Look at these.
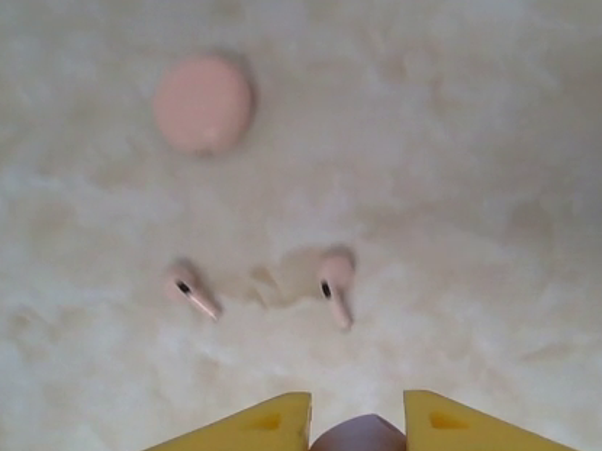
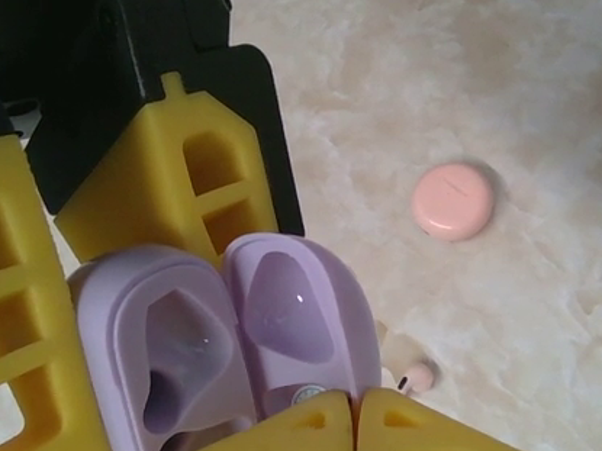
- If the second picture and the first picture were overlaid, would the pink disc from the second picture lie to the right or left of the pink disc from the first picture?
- Right.
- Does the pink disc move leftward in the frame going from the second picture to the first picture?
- Yes.
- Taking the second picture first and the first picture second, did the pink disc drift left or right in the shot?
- Left.
